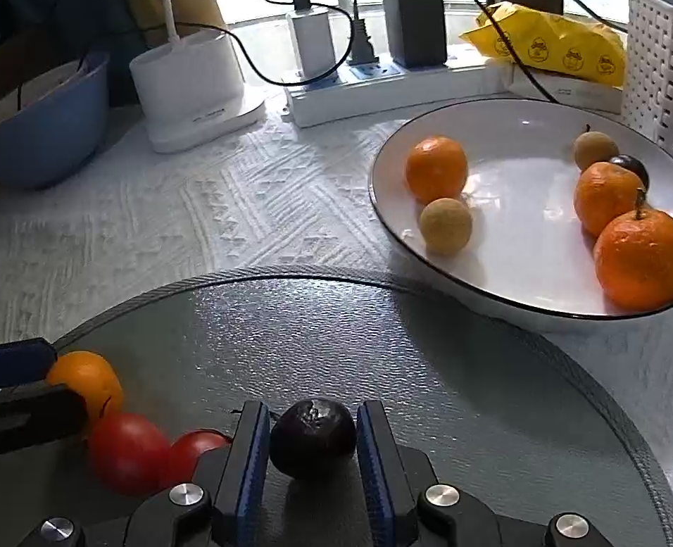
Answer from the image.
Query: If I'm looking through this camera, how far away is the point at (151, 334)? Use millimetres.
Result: 186
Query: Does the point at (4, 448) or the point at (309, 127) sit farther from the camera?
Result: point at (309, 127)
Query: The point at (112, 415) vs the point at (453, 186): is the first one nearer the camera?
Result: yes
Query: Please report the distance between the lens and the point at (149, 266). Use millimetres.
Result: 226
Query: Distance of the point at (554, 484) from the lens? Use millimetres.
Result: 115
